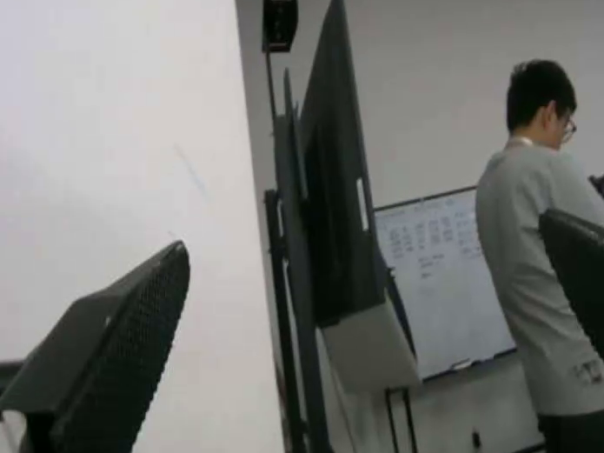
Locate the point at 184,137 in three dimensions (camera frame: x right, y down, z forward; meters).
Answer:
(-0.237, -0.136, 0.868)

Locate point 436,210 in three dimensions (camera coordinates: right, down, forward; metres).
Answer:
(0.924, -0.078, 2.810)

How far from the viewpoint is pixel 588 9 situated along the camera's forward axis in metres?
3.511

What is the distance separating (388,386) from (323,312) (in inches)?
41.42

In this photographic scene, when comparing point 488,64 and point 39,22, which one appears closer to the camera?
point 39,22

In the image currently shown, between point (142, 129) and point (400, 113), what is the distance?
2634mm

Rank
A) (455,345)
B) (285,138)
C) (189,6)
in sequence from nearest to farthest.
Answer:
(189,6) → (285,138) → (455,345)

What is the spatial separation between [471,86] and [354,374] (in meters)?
2.155

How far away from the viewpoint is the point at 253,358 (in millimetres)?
825

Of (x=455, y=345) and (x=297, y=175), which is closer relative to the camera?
(x=297, y=175)

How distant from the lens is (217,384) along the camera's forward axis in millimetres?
809

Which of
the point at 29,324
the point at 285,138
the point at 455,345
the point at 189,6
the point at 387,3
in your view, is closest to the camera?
the point at 29,324

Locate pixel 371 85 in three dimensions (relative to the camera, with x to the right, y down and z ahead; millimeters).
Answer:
(549, -819, 3211)

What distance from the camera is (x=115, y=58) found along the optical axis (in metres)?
0.870

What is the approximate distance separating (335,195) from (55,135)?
1.870ft

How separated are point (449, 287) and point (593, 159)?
1657mm

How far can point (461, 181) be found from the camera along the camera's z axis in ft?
10.397

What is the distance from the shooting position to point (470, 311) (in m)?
2.756

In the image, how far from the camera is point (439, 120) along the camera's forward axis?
3.225 m

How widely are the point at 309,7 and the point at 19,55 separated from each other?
2661 millimetres

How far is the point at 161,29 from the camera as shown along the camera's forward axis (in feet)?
2.932

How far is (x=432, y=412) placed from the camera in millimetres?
2850

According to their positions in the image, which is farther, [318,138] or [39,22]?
[318,138]
